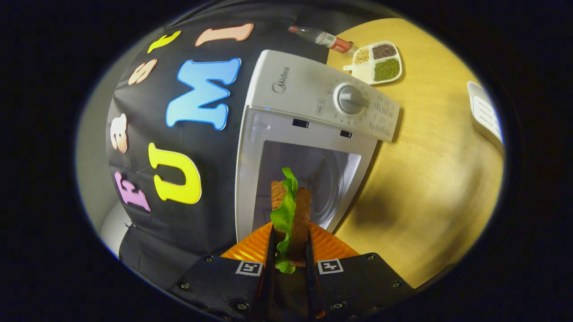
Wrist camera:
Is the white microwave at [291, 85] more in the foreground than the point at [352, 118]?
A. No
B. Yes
B. Yes

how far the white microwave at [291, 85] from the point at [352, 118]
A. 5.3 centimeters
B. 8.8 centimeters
B. 8.8 centimeters

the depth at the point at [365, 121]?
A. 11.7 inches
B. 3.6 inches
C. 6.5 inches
C. 6.5 inches

